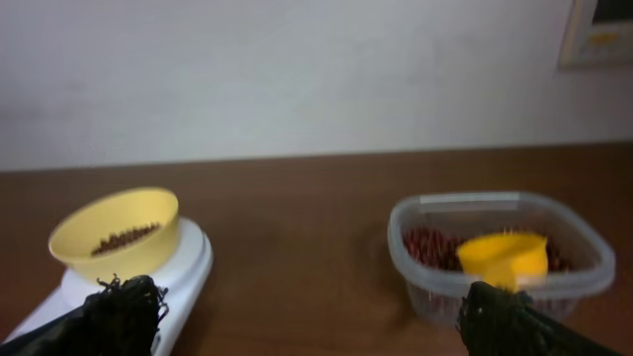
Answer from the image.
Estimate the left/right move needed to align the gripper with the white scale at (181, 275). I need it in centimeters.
About 13.4 centimeters to the left, I think.

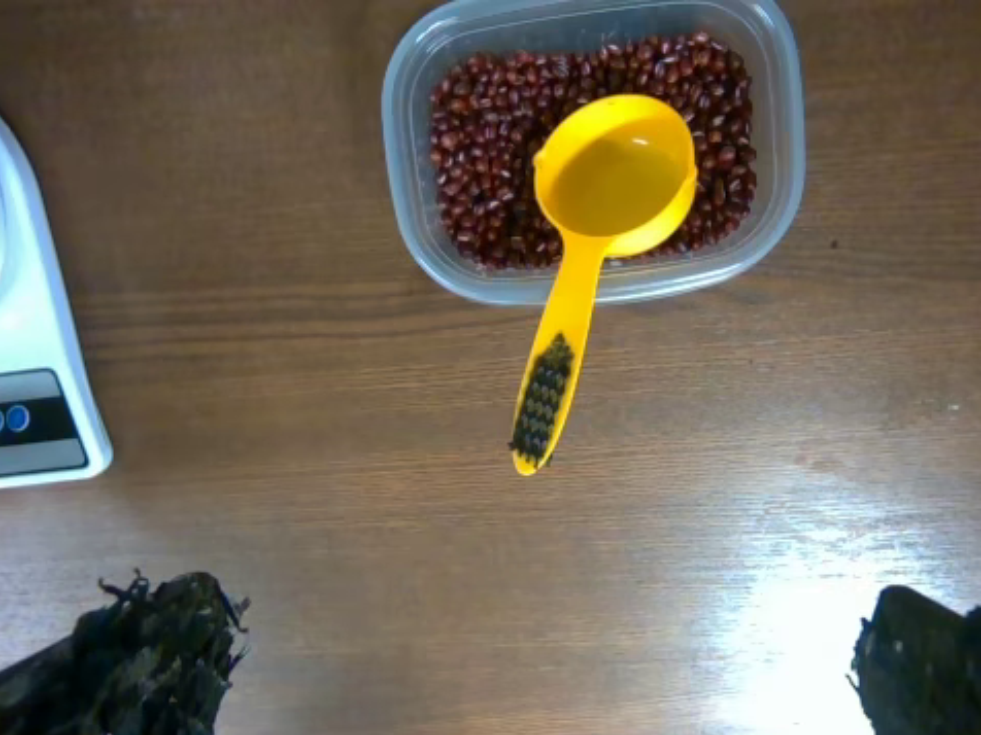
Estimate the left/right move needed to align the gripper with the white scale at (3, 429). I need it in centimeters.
About 29.0 centimeters to the left, I think.

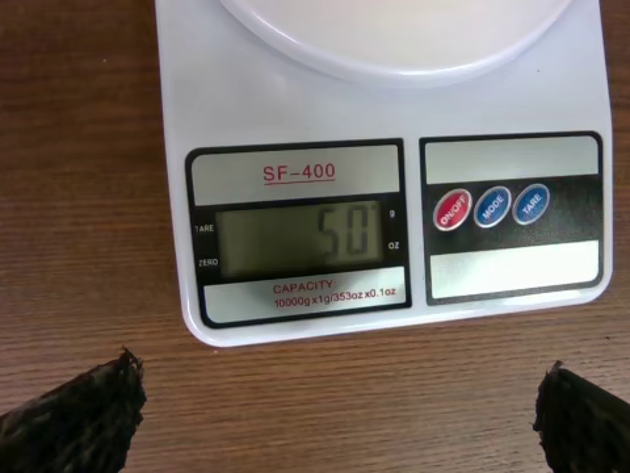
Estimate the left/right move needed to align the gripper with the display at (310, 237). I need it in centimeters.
About 1.1 centimeters to the left, I think.

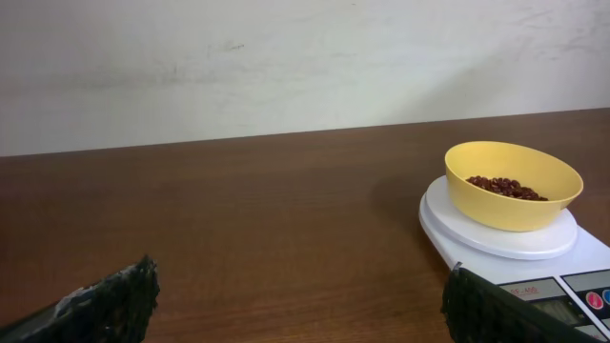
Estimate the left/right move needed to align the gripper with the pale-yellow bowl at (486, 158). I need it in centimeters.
About 21.4 centimeters to the right, I think.

